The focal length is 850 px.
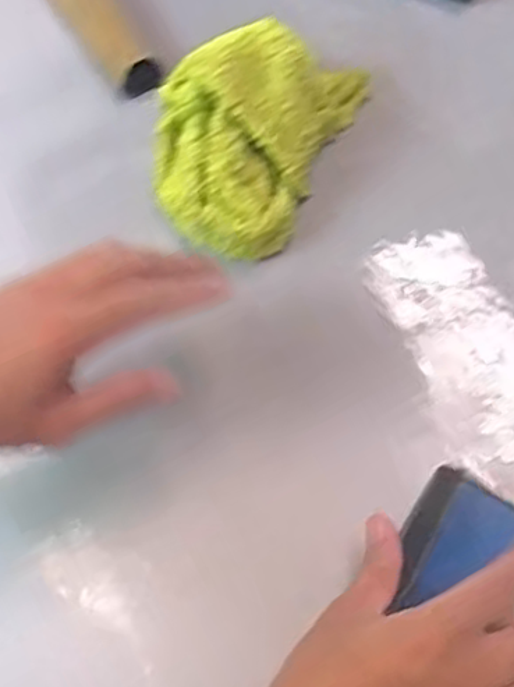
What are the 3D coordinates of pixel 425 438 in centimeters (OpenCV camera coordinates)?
(9.9, 5.6, 49.9)

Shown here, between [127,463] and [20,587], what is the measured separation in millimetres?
98

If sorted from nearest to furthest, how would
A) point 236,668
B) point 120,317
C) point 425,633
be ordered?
point 425,633
point 120,317
point 236,668

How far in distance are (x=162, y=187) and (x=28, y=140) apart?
0.383 ft

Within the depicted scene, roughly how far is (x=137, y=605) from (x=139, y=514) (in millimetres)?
54

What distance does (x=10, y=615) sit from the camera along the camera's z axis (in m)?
0.505

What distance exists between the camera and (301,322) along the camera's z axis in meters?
0.529

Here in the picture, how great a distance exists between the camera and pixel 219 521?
20.07 inches

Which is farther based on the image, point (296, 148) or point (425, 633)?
point (296, 148)

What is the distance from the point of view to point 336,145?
0.571m

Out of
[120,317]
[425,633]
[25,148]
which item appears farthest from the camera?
[25,148]

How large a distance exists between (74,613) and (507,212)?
0.361 m

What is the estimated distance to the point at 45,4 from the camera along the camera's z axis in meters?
0.639

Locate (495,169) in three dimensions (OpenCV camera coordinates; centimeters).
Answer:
(15.2, -11.1, 55.2)

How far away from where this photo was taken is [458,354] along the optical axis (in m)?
0.509

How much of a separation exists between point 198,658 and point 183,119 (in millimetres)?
326

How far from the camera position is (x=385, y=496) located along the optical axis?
1.612 feet

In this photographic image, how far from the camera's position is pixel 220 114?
508 mm

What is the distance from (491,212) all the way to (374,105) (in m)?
0.113

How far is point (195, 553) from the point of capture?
50.7cm

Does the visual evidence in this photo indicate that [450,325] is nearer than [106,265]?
No

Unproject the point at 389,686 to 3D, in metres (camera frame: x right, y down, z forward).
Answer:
(0.056, 0.146, 0.357)

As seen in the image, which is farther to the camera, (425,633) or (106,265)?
(106,265)
